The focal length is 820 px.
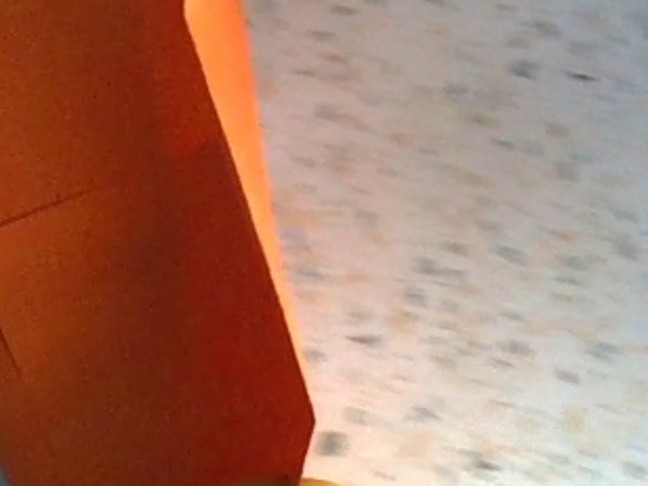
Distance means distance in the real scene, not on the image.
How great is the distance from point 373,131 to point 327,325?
31 millimetres

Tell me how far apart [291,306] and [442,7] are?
58 millimetres

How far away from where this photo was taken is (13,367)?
0.099 metres

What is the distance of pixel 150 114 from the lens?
0.107m

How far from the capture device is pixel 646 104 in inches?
5.90

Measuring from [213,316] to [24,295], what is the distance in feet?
0.078

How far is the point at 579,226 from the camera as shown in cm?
13.8

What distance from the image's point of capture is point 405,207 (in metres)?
0.126

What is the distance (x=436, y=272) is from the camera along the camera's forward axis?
0.126 meters

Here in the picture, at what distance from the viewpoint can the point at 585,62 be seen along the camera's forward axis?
146 millimetres

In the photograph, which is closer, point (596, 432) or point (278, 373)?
point (278, 373)

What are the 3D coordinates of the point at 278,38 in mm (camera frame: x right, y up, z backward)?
(-7, 31, -123)

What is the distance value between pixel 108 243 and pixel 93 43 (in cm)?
2.7

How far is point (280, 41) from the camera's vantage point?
124 millimetres

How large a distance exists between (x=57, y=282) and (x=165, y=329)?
1.5 cm

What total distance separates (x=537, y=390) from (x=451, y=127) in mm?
43

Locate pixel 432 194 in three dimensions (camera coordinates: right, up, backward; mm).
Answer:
(17, 8, -129)

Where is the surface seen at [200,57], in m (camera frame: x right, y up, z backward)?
(-0.017, 0.025, -0.109)

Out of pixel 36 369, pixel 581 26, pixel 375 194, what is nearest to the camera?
pixel 36 369

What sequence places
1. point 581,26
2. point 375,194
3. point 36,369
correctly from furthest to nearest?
point 581,26 > point 375,194 > point 36,369

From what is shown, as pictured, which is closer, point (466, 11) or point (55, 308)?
point (55, 308)

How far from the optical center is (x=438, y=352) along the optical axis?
4.87 inches

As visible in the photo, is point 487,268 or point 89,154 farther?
point 487,268
